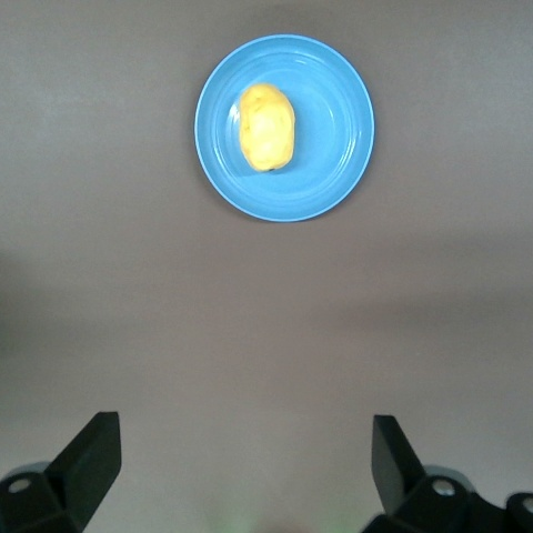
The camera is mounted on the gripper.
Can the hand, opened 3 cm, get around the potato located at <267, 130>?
nope
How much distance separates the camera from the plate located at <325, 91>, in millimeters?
482 mm
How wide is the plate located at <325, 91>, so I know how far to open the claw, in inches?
7.9 in
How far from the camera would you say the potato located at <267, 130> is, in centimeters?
45.0 cm
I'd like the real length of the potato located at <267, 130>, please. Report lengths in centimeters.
8.8 cm
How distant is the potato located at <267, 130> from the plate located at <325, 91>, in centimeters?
9.1 cm
